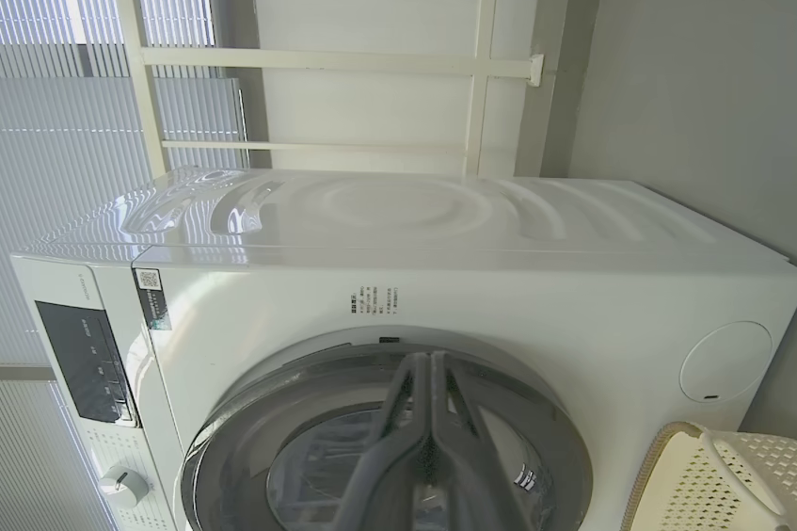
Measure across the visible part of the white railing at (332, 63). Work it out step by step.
True size ≈ 87.3 cm
Edge pixels: (128, 65), (541, 61)
Size in the image = √((541 - 128)² + (65 - 61)²) = 413 px
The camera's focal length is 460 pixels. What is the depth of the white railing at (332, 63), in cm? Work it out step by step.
Depth = focal length × true size / size in the image = 460 × 87.3 / 413 = 97.2 cm
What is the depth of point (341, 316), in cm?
44.2
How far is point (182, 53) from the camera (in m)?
0.935
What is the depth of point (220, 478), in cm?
47.0
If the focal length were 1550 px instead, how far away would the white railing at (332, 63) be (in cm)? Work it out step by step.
Depth = focal length × true size / size in the image = 1550 × 87.3 / 413 = 327.6 cm
